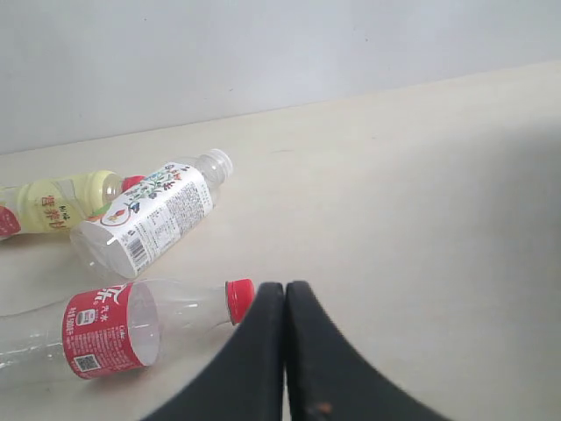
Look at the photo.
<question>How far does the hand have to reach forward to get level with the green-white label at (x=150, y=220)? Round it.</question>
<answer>25cm</answer>
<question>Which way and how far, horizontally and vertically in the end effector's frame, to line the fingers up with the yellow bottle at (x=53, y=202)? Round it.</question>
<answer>left by 23cm, down by 9cm</answer>
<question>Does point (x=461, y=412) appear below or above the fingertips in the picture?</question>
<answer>below</answer>
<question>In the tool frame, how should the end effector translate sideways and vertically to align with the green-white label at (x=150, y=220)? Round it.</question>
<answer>left by 11cm, down by 8cm</answer>
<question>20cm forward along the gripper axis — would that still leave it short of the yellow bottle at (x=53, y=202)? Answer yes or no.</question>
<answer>yes</answer>
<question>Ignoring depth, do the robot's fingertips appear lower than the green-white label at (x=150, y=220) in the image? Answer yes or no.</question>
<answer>yes</answer>
